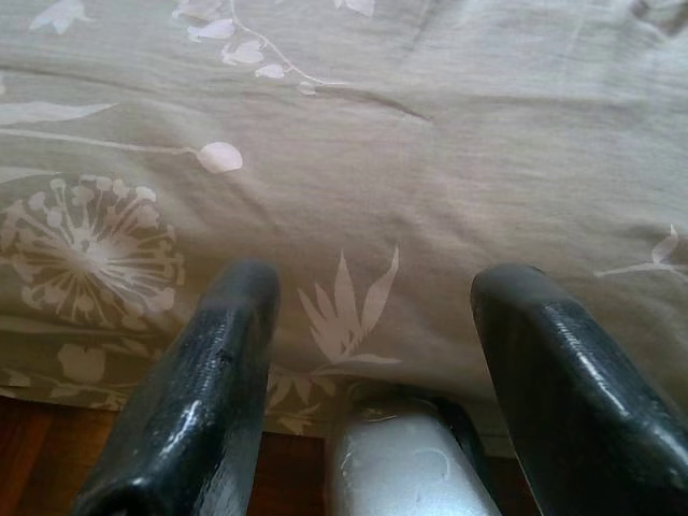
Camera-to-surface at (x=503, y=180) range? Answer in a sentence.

It's roughly 8.8 inches from the lens.

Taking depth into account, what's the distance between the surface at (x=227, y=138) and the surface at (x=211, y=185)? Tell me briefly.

Roughly 1.1 inches.

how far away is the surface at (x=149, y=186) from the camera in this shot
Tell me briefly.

Roughly 8.3 inches.

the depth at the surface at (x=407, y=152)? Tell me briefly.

Estimated at 8.9 inches.

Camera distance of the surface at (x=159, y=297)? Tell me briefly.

Depth: 8.3 inches.

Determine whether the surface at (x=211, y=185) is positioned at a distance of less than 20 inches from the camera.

Yes.

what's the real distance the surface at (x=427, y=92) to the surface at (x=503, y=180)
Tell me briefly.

2.6 inches

